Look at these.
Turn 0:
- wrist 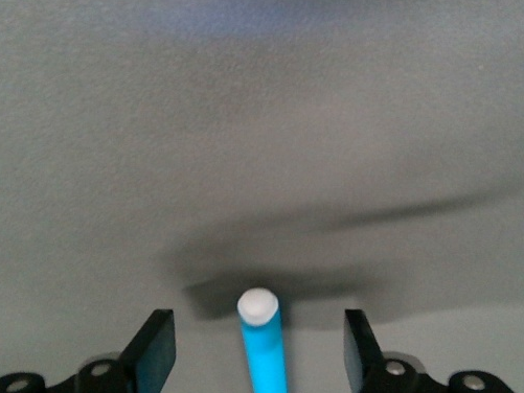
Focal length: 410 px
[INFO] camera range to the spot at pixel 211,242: 5.4 inches
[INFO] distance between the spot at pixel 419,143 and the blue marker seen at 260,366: 4.1 inches
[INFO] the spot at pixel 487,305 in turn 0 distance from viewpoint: 5.9 inches
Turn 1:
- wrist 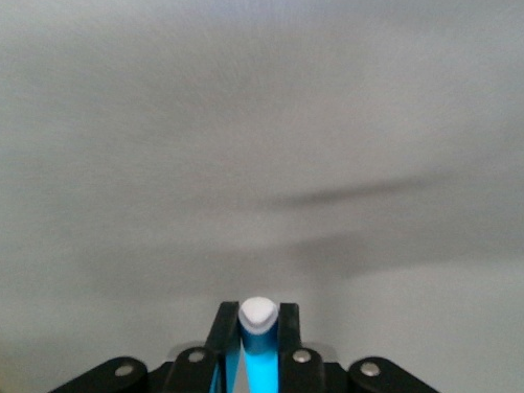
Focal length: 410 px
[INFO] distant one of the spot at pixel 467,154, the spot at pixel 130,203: the spot at pixel 130,203
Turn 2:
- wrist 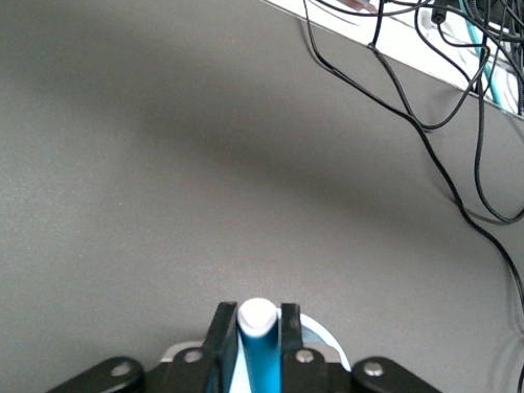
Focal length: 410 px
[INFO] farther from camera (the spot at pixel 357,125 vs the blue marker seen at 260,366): the spot at pixel 357,125
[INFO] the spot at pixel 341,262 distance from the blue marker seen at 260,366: 7.9 inches
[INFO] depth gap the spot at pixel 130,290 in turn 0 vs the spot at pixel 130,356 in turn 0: 1.2 inches
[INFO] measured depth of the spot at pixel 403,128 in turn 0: 4.3 inches
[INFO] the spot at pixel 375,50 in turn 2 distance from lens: 16.8 inches
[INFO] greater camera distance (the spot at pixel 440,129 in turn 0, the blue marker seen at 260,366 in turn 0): the blue marker seen at 260,366 in turn 0
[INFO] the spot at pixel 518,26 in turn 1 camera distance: 5.1 inches
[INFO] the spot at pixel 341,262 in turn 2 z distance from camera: 13.4 inches
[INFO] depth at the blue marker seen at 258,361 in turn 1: 5.9 inches
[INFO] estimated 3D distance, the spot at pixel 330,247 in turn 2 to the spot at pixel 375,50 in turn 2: 8.9 inches
